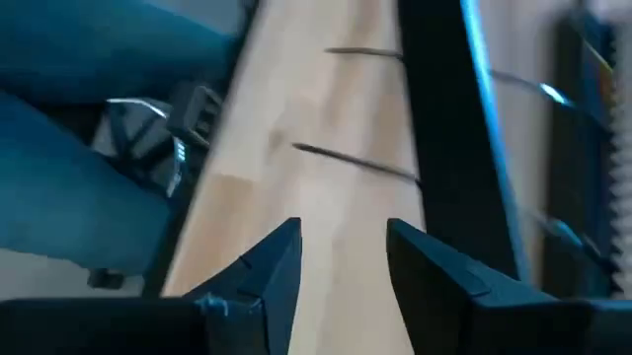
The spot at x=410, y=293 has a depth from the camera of 8.3 cm.
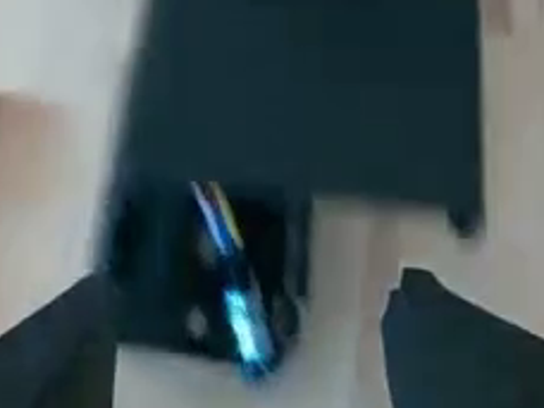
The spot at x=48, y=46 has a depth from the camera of 25.0 cm.
